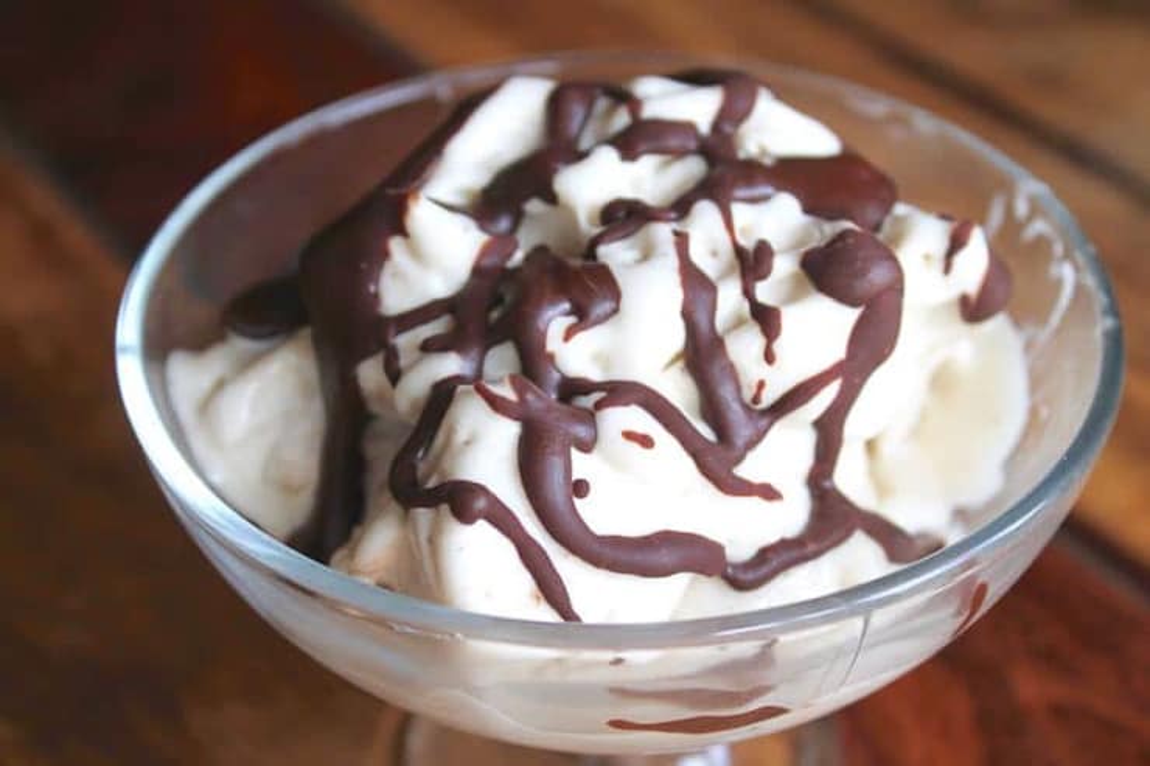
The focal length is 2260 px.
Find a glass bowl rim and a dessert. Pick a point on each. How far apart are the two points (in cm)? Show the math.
Glass bowl rim: pixel (581, 633), depth ~ 21.8 cm
Dessert: pixel (616, 364), depth ~ 24.2 cm
Gap in the image plane ~ 2.6 cm
Depth gap = 24.2 - 21.8 = 2.4 cm
Distance = sqrt(gap in the image plane**2 + depth gap**2) = sqrt(2.6**2 + 2.4**2) = 3.5 cm
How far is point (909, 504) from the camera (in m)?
0.26
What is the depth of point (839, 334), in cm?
24.6
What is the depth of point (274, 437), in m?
0.26
